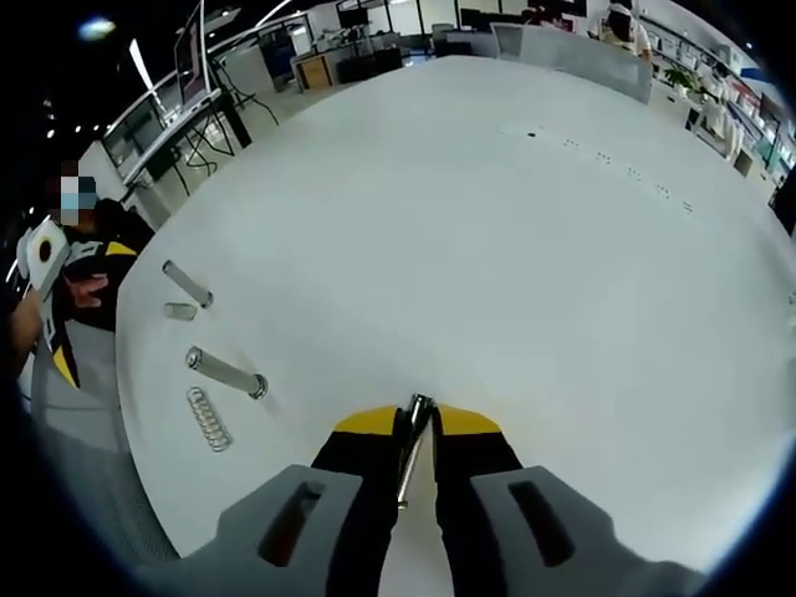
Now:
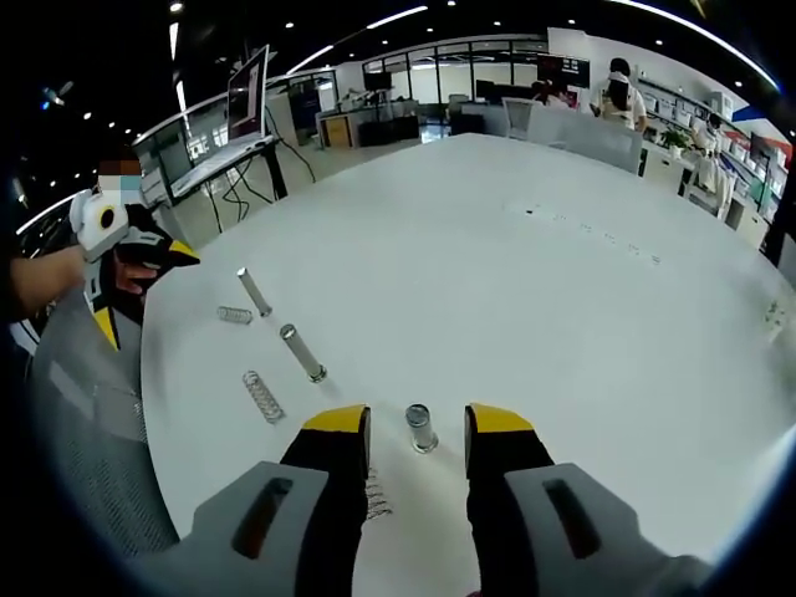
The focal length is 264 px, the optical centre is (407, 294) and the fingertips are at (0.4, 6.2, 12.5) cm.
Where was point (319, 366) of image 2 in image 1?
[257, 379]
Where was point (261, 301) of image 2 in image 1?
[199, 291]
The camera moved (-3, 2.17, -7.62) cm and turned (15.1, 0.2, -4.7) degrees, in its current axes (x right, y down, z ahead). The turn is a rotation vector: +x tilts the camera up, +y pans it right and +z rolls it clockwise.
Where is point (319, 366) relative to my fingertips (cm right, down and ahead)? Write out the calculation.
Match in image 1: (257, 379)
Lens distortion: too large to triangulate
Depth by eye ~ 19.4 cm
Right of the camera ~ -6.9 cm
Down from the camera ~ 5.6 cm
From the fingertips = (right, down, depth) - fingertips = (-6.9, 5.6, 19.4) - (0.4, 6.2, 12.5) = (-7.3, -0.6, 6.9) cm
Between the fingers? no
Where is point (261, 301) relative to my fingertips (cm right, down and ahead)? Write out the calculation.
Match in image 1: (199, 291)
Lens distortion: too large to triangulate
Depth by eye ~ 25.1 cm
Right of the camera ~ -15.5 cm
Down from the camera ~ 0.7 cm
From the fingertips = (right, down, depth) - fingertips = (-15.5, 0.7, 25.1) - (0.4, 6.2, 12.5) = (-15.9, -5.5, 12.6) cm
Between the fingers? no
